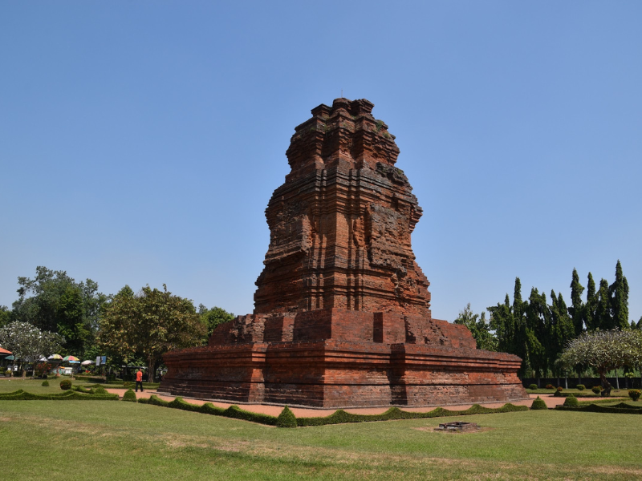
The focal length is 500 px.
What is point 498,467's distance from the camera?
6.51 meters

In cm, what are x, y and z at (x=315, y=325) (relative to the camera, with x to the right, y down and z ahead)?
(-17, 273, 1584)

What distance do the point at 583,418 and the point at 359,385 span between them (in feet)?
20.4

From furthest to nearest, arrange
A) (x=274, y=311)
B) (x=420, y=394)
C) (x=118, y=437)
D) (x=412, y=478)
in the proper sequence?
(x=274, y=311) → (x=420, y=394) → (x=118, y=437) → (x=412, y=478)

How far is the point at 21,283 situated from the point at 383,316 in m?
67.1

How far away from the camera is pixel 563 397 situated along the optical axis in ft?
81.4

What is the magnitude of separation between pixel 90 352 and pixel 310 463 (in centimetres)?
5742

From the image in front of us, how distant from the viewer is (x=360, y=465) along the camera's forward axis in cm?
667

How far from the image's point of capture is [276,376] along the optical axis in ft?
49.2

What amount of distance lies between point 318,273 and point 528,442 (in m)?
10.3

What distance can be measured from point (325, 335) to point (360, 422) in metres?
4.03

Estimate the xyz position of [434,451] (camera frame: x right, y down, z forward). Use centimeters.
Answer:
(179, 333, 780)

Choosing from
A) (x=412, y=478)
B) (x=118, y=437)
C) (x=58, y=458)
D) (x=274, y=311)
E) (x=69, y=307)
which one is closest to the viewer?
(x=412, y=478)

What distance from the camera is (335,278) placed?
17531 millimetres

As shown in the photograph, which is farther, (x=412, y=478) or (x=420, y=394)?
(x=420, y=394)

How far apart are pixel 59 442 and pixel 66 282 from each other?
199 ft

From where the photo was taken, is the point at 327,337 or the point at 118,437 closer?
the point at 118,437

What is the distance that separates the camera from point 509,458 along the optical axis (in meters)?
7.26

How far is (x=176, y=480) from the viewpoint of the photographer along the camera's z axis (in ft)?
20.0

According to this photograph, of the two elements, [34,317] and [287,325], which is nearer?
[287,325]

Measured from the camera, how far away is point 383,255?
1870 centimetres

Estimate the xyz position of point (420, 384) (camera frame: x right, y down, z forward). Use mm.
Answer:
(3034, 4374, 15062)

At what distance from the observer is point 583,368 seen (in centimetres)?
4138
